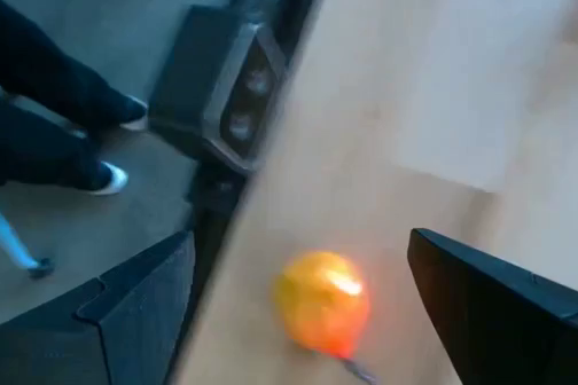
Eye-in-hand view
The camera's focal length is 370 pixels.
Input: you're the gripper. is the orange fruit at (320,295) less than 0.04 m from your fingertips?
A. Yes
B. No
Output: A
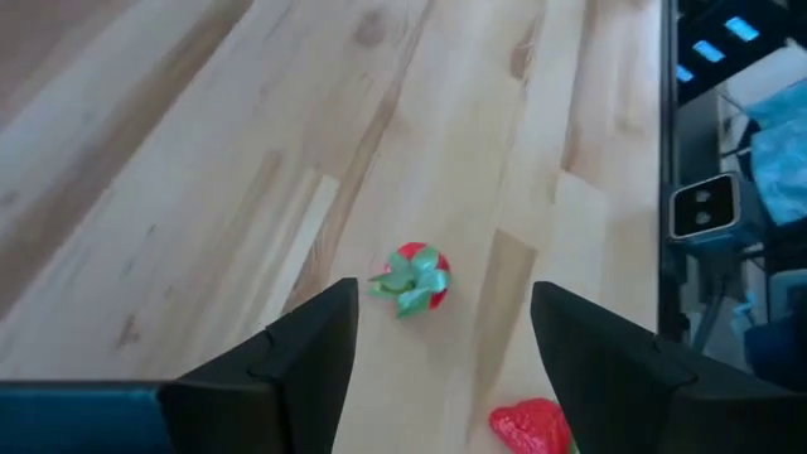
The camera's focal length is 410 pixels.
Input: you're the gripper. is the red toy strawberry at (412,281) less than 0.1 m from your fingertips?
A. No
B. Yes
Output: B
